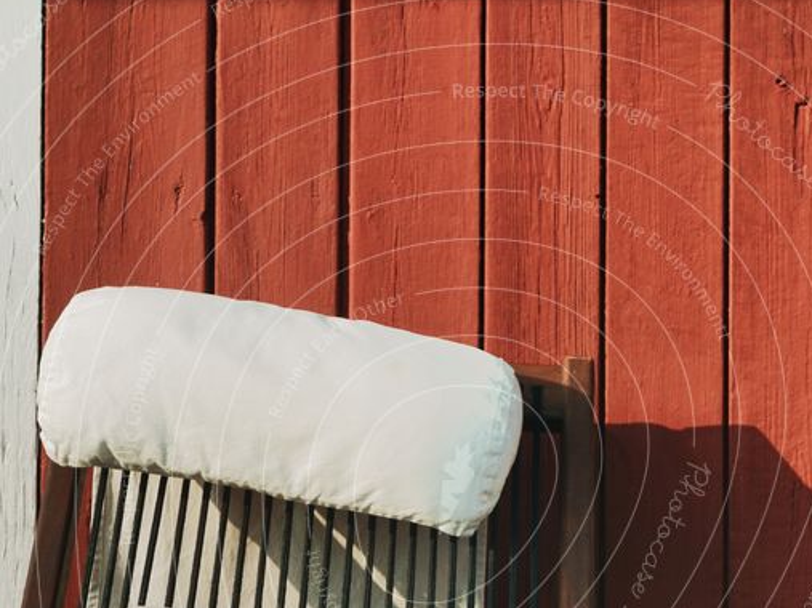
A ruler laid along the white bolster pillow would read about 0.42 metres.
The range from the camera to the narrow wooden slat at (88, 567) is 1.83 metres.
